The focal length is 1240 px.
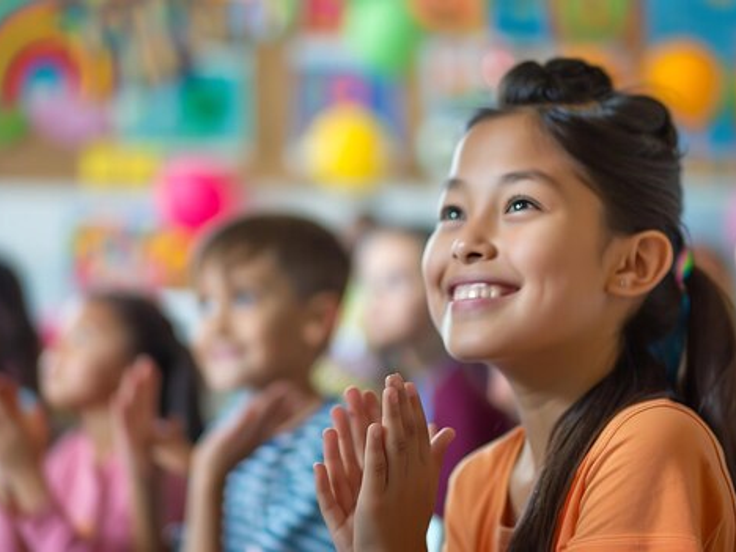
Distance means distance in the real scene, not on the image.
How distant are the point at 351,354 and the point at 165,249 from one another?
66 cm

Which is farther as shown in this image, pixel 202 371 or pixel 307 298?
pixel 202 371

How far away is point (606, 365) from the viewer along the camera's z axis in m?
1.06

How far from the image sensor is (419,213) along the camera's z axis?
3784 millimetres

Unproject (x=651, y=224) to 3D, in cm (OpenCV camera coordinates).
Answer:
(25, -5, 108)

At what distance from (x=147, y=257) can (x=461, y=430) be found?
1.85m

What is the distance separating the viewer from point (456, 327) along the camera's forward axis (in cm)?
104

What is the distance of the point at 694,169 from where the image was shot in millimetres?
3980

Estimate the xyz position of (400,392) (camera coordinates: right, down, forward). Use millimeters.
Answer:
(25, 89, 945)

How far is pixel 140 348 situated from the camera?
2072 millimetres

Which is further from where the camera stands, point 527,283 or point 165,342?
point 165,342

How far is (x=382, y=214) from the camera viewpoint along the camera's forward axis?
372 centimetres

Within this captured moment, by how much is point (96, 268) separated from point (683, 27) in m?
2.00

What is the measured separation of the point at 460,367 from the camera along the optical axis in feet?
6.66

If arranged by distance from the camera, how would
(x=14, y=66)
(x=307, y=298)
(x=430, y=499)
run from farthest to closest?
(x=14, y=66), (x=307, y=298), (x=430, y=499)

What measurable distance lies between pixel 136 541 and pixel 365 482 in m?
0.96

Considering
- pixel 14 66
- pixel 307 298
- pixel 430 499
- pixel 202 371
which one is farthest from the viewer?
pixel 14 66

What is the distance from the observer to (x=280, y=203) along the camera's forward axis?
3.74 m

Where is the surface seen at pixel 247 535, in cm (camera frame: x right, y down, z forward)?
(-15, 32, 152)

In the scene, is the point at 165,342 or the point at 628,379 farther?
the point at 165,342

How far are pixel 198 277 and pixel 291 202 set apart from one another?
6.71 feet

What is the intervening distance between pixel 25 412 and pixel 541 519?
1.47m

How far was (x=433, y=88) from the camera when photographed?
12.7 feet
